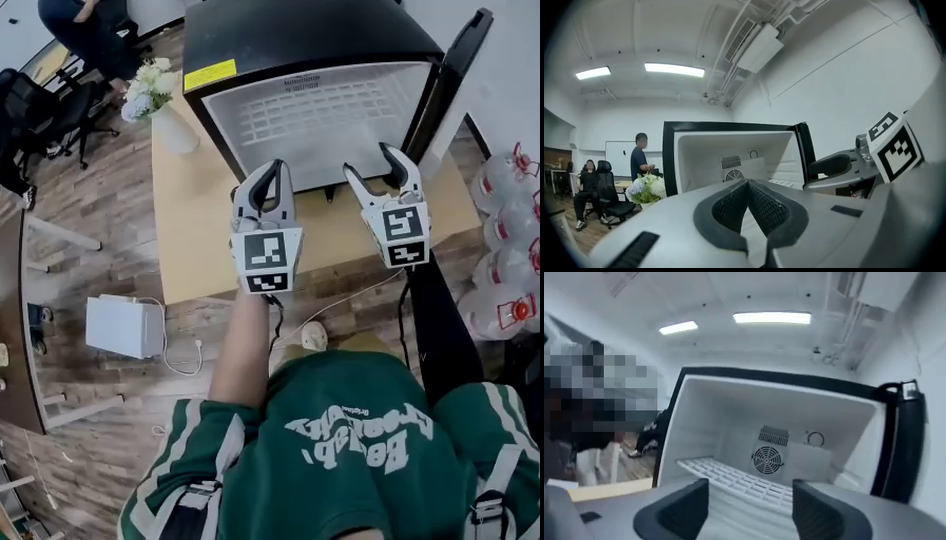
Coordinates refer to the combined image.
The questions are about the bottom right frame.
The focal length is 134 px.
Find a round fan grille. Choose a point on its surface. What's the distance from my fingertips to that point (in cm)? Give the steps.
Where the fingertips would meet: at (742, 475), depth ≈ 10.7 cm
Round fan grille: at (767, 459), depth ≈ 37.4 cm
Forward = object depth - fingertip depth = 37.4 - 10.7 = 26.7 cm
Right of the fingertips ≈ 5.4 cm
Down from the fingertips ≈ 8.5 cm
Straight-line distance = sqrt(forward^2 + right^2 + down^2) = sqrt(26.7^2 + 5.4^2 + 8.5^2) = 28.5 cm
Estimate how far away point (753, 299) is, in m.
2.047
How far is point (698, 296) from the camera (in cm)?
218.9
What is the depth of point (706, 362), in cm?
381.0
